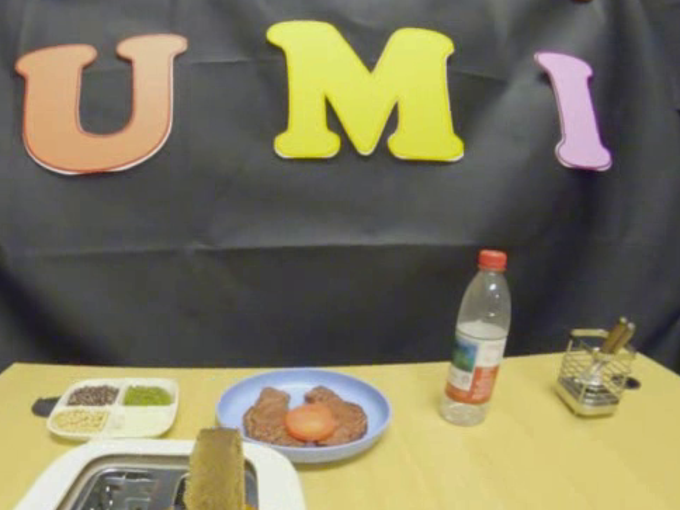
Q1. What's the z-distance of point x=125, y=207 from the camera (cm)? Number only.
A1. 72.3

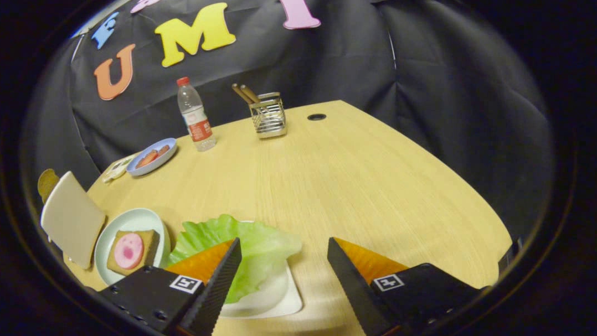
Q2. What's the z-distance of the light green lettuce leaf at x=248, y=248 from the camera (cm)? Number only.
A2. 17.6

